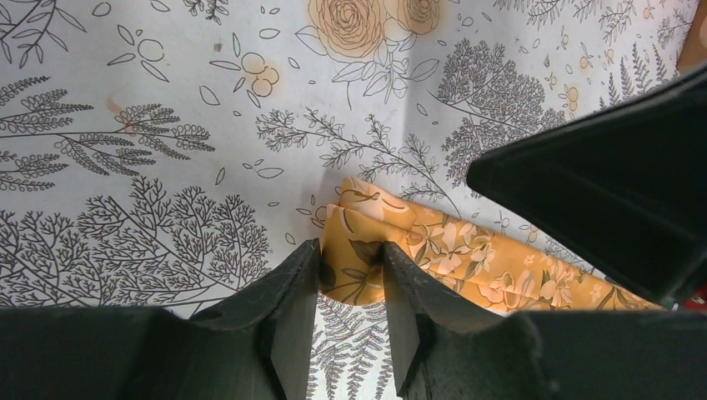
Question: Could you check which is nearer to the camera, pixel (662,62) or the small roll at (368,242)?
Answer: The small roll at (368,242).

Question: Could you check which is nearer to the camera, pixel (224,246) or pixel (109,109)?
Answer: Pixel (109,109).

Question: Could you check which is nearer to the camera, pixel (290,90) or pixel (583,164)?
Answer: Pixel (583,164).

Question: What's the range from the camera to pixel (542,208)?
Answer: 13.8 cm.

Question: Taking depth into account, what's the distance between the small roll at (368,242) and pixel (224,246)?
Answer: 6.1 cm.

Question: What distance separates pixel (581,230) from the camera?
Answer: 13.1 cm.

